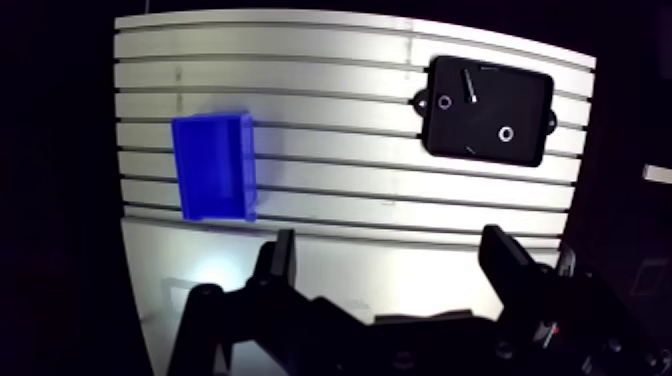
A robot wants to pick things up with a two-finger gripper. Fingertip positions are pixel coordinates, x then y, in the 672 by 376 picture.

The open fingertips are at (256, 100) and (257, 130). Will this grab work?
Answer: No

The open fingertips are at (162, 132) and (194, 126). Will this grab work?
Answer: No

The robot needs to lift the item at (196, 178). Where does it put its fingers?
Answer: [[206, 103], [208, 129]]

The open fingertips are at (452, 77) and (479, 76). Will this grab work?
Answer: Yes

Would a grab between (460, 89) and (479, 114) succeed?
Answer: No

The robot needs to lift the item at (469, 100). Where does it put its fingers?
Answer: [[456, 88], [479, 85]]

